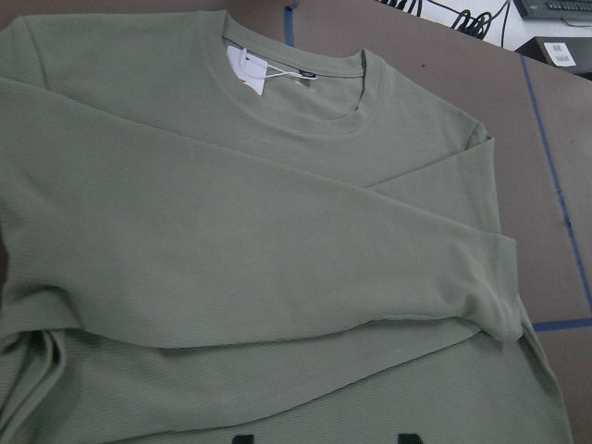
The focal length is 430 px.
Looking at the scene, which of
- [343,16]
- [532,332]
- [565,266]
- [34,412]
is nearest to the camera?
[34,412]

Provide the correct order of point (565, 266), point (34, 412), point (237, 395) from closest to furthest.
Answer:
1. point (34, 412)
2. point (237, 395)
3. point (565, 266)

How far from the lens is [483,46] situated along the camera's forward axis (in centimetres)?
60.9

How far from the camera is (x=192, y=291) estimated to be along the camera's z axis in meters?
0.313

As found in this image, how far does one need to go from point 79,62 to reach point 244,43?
0.494 ft

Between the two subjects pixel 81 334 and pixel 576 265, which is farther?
pixel 576 265

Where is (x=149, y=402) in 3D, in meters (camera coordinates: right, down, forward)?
(-0.093, 0.113, 0.272)

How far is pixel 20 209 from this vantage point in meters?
0.280

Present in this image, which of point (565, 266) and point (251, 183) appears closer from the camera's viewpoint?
point (251, 183)

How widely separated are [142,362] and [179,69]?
9.38 inches

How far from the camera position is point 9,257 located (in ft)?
0.881

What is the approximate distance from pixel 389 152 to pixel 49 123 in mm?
313

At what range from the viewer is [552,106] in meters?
0.650

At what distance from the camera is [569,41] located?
83.2 cm

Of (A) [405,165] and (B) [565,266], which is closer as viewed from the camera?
(A) [405,165]

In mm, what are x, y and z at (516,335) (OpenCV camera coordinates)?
(221, 111, 432)

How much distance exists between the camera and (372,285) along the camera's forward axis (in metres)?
0.390

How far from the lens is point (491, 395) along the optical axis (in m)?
0.420

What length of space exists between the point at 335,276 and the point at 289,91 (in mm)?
184

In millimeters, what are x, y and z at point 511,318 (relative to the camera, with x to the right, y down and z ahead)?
(218, 95, 435)

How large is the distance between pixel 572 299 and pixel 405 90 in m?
0.329

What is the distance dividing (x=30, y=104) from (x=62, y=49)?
0.055 m

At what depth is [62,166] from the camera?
29.9 centimetres
